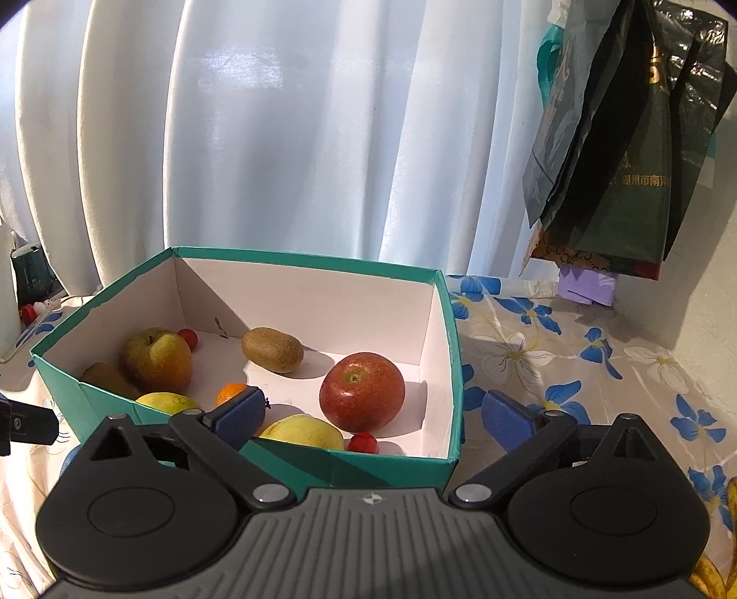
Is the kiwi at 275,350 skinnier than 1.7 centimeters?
no
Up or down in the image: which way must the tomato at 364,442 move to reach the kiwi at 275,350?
up
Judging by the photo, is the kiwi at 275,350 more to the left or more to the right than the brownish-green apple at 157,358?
right
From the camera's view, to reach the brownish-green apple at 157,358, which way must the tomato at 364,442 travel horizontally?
left
